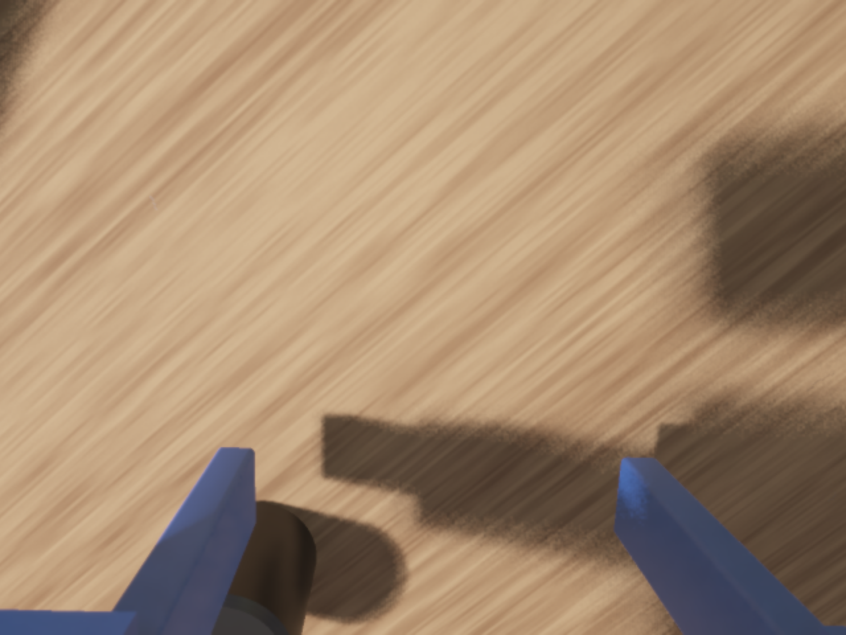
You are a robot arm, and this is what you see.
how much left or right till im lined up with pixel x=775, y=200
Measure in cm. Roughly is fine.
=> Just about 7 cm to the right.
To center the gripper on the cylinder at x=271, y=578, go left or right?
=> Looks like left.
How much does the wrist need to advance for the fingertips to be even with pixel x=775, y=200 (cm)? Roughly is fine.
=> About 2 cm, forward only.
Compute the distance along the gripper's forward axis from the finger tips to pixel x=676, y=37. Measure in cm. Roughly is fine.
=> Around 2 cm to go.
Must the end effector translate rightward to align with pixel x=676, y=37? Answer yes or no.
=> yes
